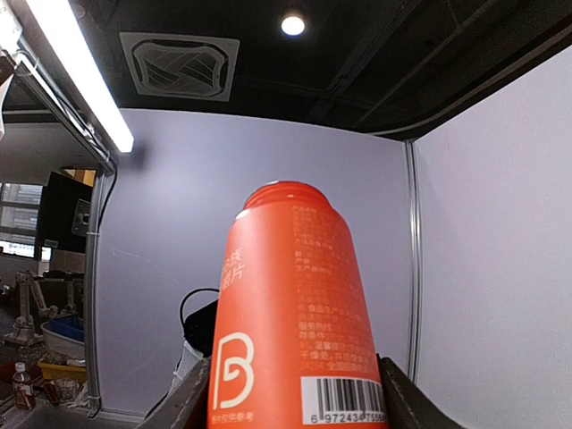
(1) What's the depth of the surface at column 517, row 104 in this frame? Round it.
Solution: about 23 in
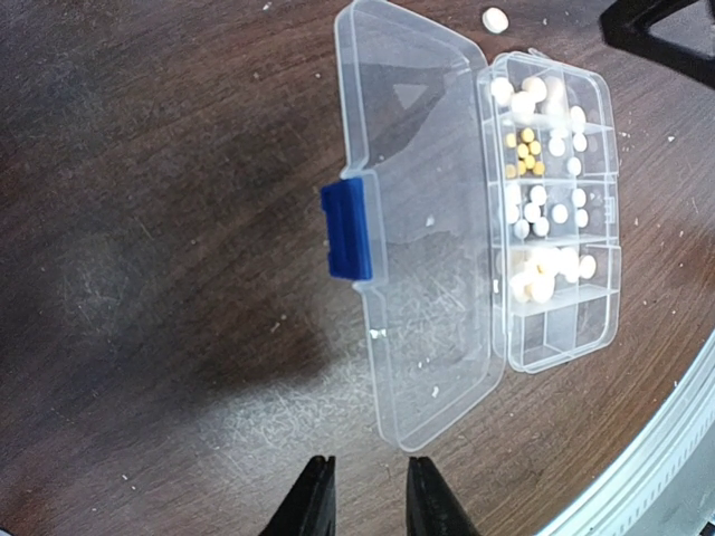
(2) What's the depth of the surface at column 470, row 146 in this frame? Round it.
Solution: about 5 in
